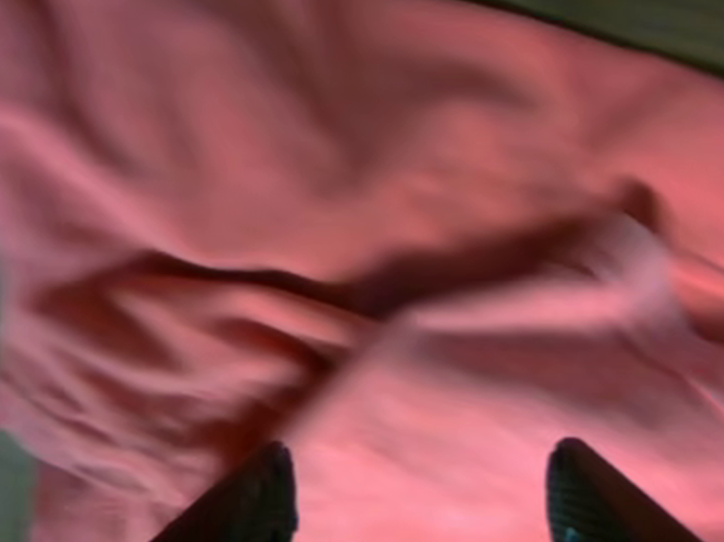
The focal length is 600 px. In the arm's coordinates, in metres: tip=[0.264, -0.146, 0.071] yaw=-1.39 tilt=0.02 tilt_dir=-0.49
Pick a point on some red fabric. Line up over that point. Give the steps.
Red fabric: at (304, 166)
Going straight down, the gripper lands at: (415, 256)
Offset right in the image ≈ -0.030 m
Offset up in the image ≈ 0.026 m
Image right, in the arm's axes = (cos(yaw), sin(yaw)) = (cos(-1.39), sin(-1.39)) = (0.180, -0.984)
Image up, in the arm's axes = (-sin(yaw), cos(yaw)) = (0.984, 0.180)
Move = offset right * image right + offset up * image up = -0.030 * (0.180, -0.984) + 0.026 * (0.984, 0.180) = (0.020, 0.034) m
New position = tip + move = (0.264, -0.146) + (0.020, 0.034) = (0.284, -0.112) m
Distance to move = sqrt(0.020^2 + 0.034^2) = 0.039 m
Lined up to begin with (within 0.02 m)? 0.039 >= 0.02, so no
